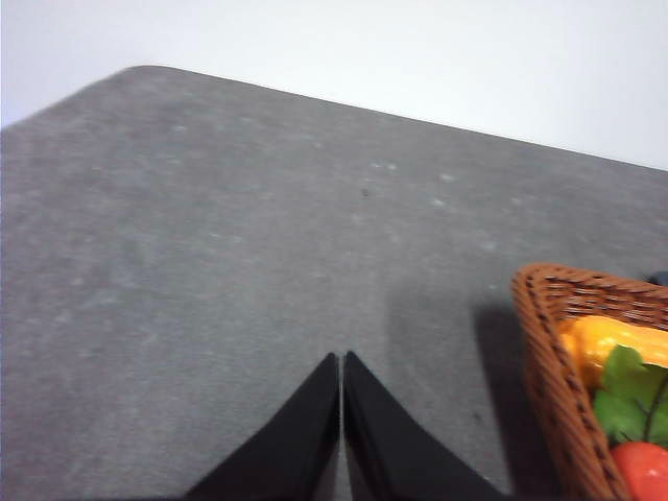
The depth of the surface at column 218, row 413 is 24.4 cm.
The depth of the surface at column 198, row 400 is 24.9 cm.
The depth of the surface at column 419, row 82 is 71.0 cm.
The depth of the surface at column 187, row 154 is 47.9 cm.
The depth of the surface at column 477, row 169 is 60.8 cm.
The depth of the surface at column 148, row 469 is 21.4 cm.
